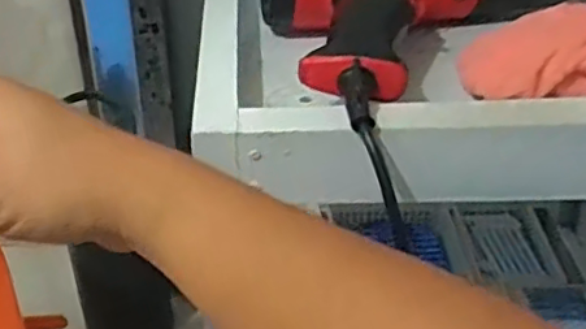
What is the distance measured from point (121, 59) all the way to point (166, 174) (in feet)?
1.51

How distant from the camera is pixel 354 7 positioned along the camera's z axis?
1.598 ft

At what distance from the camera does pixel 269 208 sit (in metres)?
0.31

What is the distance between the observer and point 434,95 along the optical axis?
1.660 ft

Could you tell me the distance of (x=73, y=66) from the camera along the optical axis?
0.75 meters

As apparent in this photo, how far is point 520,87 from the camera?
0.48 m

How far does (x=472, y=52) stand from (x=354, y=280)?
0.28 m

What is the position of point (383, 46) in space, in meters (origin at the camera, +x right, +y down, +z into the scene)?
(0.051, -0.069, 0.455)

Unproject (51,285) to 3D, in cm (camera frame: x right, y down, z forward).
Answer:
(-26.5, 13.3, 78.6)

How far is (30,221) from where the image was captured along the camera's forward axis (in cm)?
30.2

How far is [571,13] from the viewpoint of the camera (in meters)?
0.49

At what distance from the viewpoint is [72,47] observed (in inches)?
28.93

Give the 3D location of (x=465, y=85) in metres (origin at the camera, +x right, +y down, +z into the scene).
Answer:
(0.107, -0.050, 0.505)

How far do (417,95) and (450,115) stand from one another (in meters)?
0.07

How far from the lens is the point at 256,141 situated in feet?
1.35

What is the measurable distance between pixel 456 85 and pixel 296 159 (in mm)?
145
